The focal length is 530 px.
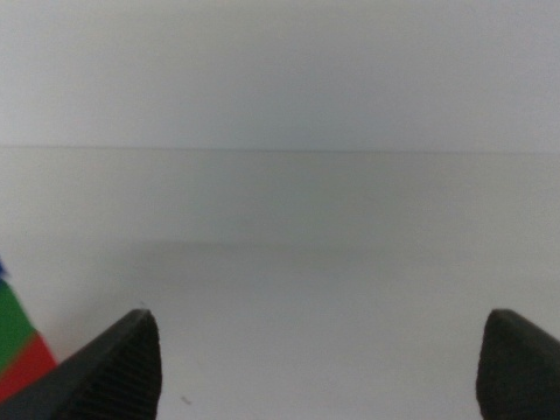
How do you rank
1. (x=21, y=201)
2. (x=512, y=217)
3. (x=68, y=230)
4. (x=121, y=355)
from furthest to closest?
(x=21, y=201), (x=68, y=230), (x=512, y=217), (x=121, y=355)

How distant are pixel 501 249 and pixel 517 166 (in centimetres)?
14.6

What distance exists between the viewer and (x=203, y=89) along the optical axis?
1.996 ft

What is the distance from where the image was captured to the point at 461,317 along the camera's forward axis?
407 mm

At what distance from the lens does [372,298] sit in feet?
1.419

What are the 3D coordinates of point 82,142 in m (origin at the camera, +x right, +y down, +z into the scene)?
(-0.255, -0.086, 0.683)

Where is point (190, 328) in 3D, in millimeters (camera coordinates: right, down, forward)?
(-71, 95, 422)

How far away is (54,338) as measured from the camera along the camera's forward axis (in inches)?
16.72

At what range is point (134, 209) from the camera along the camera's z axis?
0.567m

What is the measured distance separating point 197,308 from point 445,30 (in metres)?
0.357

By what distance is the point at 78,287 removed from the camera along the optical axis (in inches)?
18.66

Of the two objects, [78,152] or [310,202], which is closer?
[310,202]

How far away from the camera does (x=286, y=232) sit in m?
0.512

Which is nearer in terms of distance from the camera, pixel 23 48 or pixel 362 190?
pixel 362 190

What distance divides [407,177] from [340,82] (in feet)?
0.417

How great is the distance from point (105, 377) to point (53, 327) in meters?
0.385

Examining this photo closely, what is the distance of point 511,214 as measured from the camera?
19.85 inches

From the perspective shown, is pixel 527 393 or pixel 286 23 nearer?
pixel 527 393

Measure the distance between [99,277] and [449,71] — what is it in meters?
0.401

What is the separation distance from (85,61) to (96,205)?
17.2cm

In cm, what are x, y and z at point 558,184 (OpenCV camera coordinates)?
(28.3, -2.5, 53.6)

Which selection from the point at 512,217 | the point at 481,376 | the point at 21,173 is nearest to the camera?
the point at 481,376

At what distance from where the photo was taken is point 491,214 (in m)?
0.507
